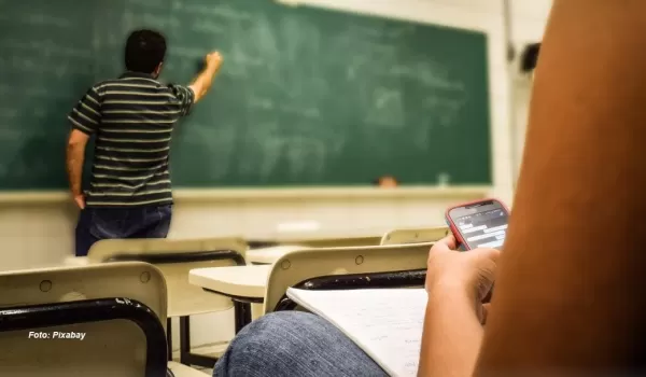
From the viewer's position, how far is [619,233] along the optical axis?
33 cm

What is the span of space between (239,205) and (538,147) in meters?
3.09

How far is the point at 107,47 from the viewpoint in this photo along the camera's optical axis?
3.01m

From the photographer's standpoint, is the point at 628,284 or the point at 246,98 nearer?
the point at 628,284

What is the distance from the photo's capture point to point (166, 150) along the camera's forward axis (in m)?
2.93

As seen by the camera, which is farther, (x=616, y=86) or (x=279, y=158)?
(x=279, y=158)

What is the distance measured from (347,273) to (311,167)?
2211 millimetres

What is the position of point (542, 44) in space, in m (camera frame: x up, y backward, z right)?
(0.09, -0.37, 0.14)

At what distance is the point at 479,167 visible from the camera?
4305 mm

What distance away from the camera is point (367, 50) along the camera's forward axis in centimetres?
384

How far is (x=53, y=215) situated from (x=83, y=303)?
2.08 m

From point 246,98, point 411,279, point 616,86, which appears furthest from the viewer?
point 246,98

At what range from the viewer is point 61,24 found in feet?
9.46

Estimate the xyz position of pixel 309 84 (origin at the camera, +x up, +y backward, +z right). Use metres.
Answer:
(0.66, -3.61, -0.09)

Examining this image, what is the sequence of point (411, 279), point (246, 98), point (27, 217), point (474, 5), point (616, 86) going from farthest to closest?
point (474, 5) → point (246, 98) → point (27, 217) → point (411, 279) → point (616, 86)

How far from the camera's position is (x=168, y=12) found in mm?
3164

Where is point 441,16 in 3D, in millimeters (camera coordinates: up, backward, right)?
(1262, -4199, 874)

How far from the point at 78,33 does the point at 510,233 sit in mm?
3015

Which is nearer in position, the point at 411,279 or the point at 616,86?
the point at 616,86

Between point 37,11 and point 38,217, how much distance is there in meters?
1.02

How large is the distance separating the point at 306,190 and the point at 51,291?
2.51m

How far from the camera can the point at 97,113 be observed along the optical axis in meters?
2.73

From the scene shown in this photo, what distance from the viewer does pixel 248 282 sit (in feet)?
4.65
